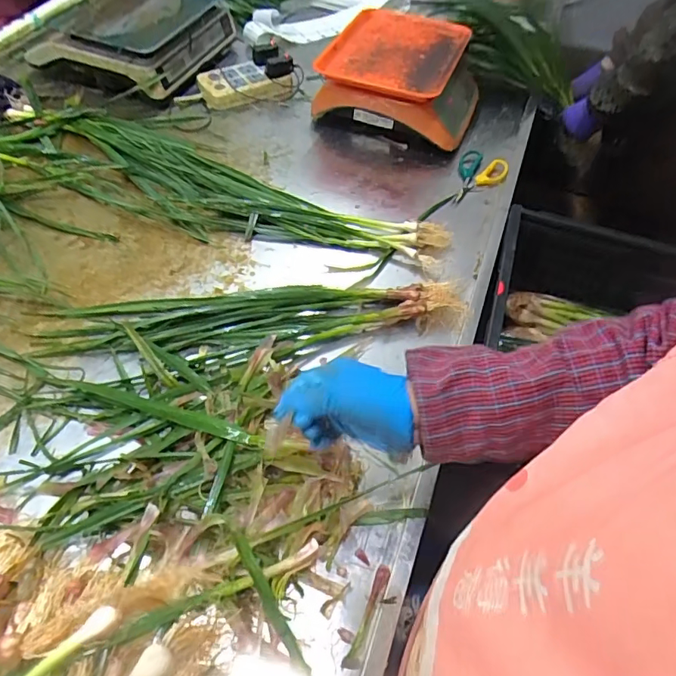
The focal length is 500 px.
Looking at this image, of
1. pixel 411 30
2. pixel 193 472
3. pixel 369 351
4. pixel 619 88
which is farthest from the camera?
pixel 411 30

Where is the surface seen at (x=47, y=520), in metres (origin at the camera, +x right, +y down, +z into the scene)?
(-0.288, 0.181, 0.493)

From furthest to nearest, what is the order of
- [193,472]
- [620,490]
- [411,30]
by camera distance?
[411,30] → [193,472] → [620,490]

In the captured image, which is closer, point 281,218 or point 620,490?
point 620,490

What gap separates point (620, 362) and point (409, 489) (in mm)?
285

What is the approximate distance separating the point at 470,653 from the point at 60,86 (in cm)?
119.2

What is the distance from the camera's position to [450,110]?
0.924m

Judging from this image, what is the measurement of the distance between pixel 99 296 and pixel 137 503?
336 millimetres

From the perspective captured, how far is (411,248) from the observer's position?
0.770 metres

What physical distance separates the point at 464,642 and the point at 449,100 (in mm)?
920

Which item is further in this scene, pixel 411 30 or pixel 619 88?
pixel 411 30

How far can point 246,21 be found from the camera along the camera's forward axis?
3.845 ft

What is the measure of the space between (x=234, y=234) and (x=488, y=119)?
0.571 meters

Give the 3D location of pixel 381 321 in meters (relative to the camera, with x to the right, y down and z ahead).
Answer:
(0.059, -0.022, 0.680)

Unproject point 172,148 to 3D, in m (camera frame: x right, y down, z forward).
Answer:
(-0.296, -0.337, 0.886)

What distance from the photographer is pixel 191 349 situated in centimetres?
65.5

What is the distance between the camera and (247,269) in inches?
29.43

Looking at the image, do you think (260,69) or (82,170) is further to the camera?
(260,69)

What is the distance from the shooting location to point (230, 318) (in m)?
0.662

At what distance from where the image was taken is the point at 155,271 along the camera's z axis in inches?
29.05

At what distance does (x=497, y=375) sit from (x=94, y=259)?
0.621m

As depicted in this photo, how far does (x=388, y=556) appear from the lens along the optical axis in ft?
1.681

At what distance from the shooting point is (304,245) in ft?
2.574
